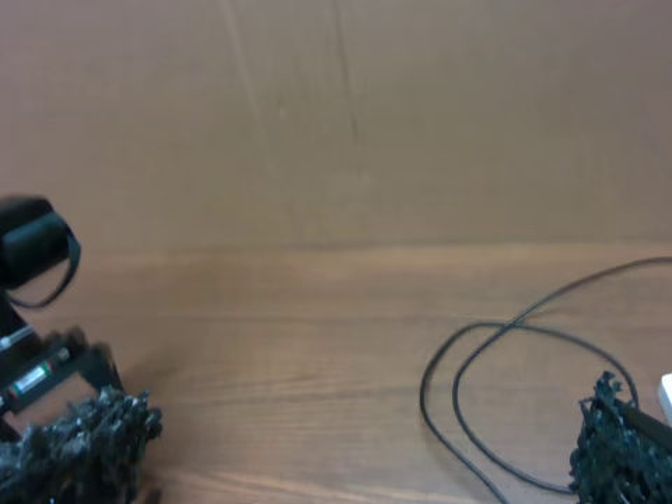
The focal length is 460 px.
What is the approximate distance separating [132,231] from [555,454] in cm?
73.7

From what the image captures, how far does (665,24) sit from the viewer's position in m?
0.46

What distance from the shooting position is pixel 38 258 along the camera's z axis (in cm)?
40.2

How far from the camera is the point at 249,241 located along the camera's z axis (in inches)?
30.55

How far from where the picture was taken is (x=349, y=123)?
614mm

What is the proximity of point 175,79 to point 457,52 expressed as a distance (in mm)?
380

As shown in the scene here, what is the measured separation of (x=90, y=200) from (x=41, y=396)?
0.52m

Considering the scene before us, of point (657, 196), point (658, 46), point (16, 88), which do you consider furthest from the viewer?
point (16, 88)

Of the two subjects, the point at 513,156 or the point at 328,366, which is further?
the point at 513,156

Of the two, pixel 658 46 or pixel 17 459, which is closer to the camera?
pixel 17 459

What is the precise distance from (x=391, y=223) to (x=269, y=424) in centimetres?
34.0

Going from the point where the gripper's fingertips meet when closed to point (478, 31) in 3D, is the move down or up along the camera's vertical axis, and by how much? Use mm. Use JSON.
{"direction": "up", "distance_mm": 288}

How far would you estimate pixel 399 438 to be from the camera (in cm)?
43.9

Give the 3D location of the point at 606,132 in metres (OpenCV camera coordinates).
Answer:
(0.334, -0.147, 0.535)

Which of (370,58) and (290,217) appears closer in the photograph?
(370,58)

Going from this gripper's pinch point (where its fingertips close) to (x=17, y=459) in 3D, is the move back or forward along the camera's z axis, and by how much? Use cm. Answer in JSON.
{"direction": "back", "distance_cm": 2.5}

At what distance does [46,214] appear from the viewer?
411mm

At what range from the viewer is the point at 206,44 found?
59.9 centimetres

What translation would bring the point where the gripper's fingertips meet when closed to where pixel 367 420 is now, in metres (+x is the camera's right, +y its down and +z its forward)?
(0.027, 0.138, 0.369)

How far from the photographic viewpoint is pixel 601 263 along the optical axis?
0.57 metres

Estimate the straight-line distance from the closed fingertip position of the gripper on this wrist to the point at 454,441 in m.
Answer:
0.37

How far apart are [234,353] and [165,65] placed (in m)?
0.40

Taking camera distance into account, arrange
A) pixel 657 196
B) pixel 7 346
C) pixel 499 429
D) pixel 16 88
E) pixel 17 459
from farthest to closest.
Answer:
1. pixel 16 88
2. pixel 657 196
3. pixel 499 429
4. pixel 7 346
5. pixel 17 459

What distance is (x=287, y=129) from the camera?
0.64 m

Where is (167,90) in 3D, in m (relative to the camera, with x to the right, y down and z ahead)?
(-0.235, -0.227, 0.652)

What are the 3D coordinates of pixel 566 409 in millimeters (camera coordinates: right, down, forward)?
(222, 152, 423)

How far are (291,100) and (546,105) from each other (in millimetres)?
326
